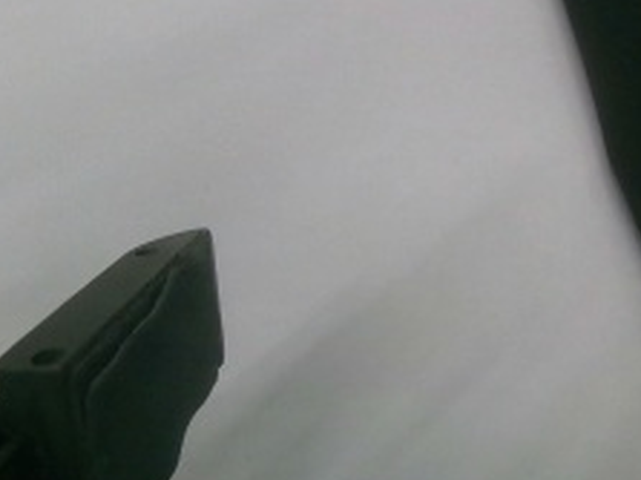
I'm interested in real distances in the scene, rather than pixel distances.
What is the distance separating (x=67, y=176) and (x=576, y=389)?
5.01 inches

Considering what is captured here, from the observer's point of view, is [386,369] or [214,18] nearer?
[386,369]

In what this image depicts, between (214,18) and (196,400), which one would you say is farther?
(214,18)

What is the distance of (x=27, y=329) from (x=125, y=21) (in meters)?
0.087

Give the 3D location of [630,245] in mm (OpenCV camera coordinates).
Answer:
(80, 2, 151)

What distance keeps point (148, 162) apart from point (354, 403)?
76 mm

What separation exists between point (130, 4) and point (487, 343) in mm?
133

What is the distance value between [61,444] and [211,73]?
122 millimetres

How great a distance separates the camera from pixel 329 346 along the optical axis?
139 millimetres

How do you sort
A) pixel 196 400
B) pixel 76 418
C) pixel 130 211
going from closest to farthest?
pixel 76 418 < pixel 196 400 < pixel 130 211

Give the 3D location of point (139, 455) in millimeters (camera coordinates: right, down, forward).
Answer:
(-21, 25, 77)

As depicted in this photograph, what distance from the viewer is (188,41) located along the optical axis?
17.5 centimetres

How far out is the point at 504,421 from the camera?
13.2cm

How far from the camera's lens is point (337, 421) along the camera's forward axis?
13.2cm

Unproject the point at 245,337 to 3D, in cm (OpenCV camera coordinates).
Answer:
(-1.5, 2.1, 13.9)

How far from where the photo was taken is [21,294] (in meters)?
0.143

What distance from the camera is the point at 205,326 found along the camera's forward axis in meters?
0.097

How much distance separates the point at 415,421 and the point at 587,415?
0.039 m

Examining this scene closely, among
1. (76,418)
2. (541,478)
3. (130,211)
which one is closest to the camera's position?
(76,418)

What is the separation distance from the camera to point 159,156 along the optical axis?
0.158m

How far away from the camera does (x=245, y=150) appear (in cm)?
16.0

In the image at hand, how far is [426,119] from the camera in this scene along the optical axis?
166mm
